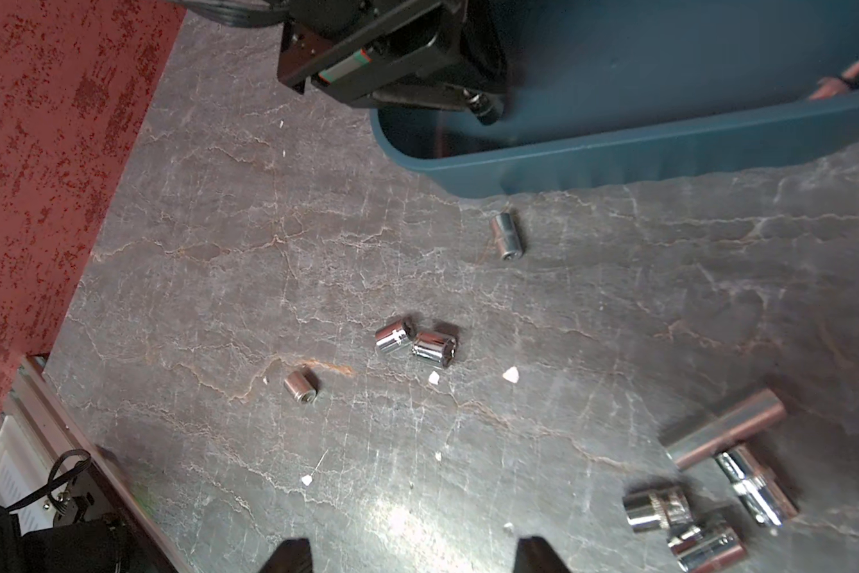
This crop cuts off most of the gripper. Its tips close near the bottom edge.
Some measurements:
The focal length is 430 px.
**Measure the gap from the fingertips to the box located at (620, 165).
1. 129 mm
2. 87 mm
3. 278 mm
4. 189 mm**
4

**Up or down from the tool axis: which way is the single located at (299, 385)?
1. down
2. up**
1

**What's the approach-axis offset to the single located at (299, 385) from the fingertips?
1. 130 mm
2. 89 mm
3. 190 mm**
3

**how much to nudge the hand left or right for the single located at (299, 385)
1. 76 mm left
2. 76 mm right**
1

